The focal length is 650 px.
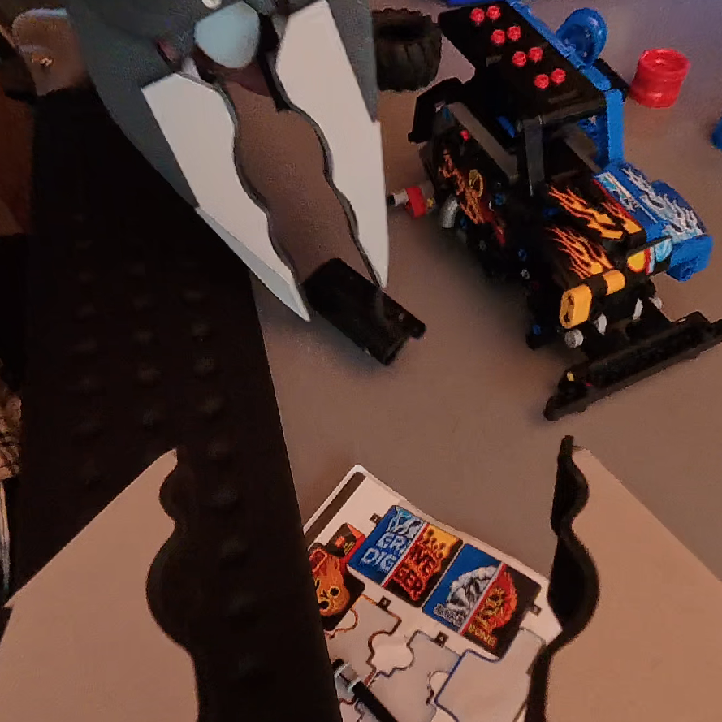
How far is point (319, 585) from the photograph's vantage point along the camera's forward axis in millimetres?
228

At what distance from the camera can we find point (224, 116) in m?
0.262

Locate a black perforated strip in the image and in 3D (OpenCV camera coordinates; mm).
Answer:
(186,372), at (-70, 9, 272)

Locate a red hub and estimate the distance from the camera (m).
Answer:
[659, 76], 0.446 m

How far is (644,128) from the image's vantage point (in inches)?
17.30

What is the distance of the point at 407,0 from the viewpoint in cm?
55.3

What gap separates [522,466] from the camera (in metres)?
0.265

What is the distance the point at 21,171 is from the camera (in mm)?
755

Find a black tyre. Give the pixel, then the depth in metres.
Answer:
[404, 49], 0.449 metres

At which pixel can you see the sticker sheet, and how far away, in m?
[426,624], 0.216 m

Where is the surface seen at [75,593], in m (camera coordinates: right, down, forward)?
(-0.039, 0.033, 0.086)

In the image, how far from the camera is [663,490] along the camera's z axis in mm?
258

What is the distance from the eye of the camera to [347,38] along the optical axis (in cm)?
25.9

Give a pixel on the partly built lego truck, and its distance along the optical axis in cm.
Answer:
[549,203], 28.3 cm
